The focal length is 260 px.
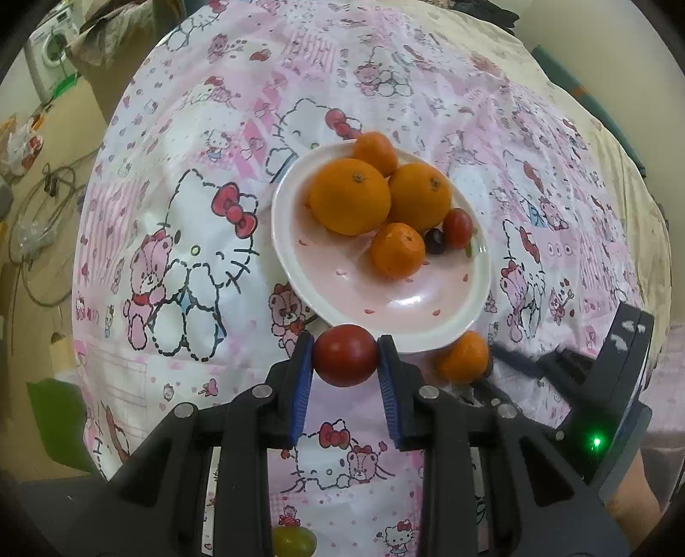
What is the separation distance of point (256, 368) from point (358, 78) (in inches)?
14.92

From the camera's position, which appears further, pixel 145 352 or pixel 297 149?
pixel 297 149

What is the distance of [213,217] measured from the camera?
0.567 ft

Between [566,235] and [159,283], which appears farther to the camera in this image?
[566,235]

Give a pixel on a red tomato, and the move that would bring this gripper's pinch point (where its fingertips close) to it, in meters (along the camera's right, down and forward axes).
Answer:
[344,354], offset (0.001, -0.001, -0.023)

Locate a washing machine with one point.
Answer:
(49, 59)

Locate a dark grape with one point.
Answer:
[436,241]

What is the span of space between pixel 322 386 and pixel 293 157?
19.3 cm

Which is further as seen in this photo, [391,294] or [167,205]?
[391,294]

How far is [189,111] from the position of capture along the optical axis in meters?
0.19

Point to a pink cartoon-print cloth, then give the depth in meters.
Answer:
(180,223), 0.158 meters

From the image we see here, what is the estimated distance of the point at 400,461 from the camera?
158 mm

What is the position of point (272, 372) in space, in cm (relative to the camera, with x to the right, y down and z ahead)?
(-2.7, 3.6, 9.1)

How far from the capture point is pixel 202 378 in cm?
14.0

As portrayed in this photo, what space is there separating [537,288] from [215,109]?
0.39m

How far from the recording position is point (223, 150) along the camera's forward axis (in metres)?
0.19

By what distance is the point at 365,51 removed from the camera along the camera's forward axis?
311mm

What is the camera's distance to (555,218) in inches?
11.92

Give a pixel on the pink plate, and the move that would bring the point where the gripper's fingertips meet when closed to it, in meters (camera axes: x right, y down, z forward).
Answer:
(385, 295), offset (0.033, -0.018, 0.079)

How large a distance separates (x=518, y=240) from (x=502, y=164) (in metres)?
0.14

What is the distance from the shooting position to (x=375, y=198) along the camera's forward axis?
0.602ft

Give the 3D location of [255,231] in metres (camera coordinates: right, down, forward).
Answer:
(-0.066, -0.032, 0.189)
